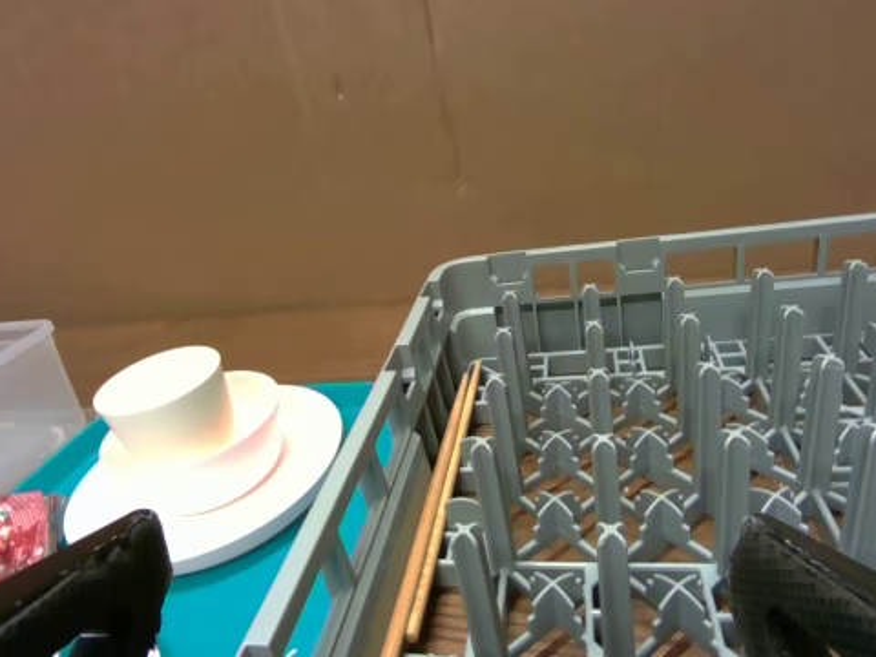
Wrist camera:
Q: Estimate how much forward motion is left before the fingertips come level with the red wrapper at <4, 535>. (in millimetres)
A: 211
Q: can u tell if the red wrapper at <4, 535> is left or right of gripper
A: left
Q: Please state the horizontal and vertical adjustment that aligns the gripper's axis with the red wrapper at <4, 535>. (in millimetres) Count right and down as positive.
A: (-285, 207)
